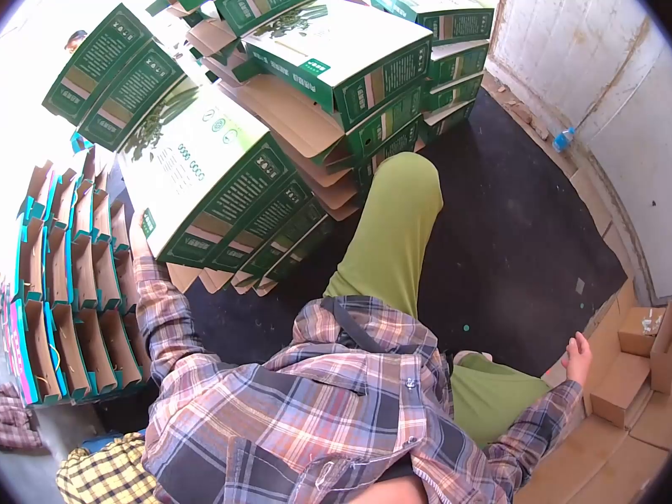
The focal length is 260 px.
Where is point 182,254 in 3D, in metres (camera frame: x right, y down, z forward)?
(-0.262, 0.005, 0.384)

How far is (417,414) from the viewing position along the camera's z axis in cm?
19.6

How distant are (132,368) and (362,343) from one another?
103.9 centimetres

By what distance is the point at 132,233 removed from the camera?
13.18 inches

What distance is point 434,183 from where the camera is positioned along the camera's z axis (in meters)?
0.421

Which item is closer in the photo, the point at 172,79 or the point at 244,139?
the point at 244,139

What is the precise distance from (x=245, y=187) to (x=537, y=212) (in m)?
0.993

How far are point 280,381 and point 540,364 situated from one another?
97.7cm

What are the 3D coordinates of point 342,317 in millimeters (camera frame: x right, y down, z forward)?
(11, 105, 406)

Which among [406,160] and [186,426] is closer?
[186,426]

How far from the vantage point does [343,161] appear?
0.556m

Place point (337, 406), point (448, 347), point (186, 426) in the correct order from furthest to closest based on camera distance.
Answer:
1. point (448, 347)
2. point (337, 406)
3. point (186, 426)

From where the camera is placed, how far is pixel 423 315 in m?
0.773

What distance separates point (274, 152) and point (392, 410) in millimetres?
385

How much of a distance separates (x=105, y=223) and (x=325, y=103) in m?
1.293

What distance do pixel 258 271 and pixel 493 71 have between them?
143.6 centimetres

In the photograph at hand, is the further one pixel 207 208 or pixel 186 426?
pixel 207 208

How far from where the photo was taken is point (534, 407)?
0.288 meters

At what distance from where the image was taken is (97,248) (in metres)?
0.841

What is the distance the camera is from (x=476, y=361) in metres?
0.573

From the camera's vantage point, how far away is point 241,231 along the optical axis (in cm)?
48.4

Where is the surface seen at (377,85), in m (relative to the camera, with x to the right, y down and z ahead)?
(0.079, -0.310, 0.403)

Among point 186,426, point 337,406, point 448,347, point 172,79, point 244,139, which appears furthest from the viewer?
point 448,347
